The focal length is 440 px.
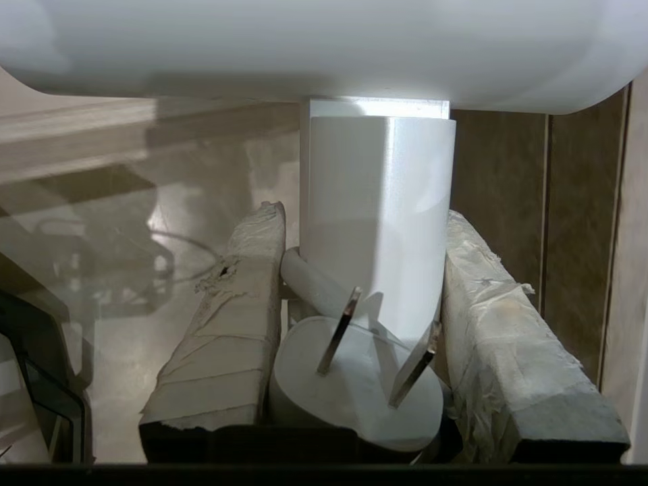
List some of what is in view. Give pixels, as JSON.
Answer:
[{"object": "white hair dryer", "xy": [376, 203]}]

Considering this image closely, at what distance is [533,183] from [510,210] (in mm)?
40

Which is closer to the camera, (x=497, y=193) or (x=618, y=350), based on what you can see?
(x=618, y=350)

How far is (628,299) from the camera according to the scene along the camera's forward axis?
340 mm

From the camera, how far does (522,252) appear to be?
1.423ft

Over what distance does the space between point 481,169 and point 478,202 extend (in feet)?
0.121

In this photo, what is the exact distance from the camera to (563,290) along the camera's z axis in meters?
0.393

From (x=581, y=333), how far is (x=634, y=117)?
7.16 inches

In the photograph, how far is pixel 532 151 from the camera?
1.354 ft

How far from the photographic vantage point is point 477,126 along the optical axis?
48.0 centimetres

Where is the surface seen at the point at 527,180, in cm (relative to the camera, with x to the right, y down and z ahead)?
(19.8, -6.1, 42.1)

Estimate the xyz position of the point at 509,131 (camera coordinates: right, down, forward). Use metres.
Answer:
(0.188, -0.113, 0.439)

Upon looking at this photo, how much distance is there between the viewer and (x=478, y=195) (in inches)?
19.26

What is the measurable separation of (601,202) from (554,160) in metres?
0.060

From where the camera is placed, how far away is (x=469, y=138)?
1.623 feet

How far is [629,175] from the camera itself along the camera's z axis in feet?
1.085
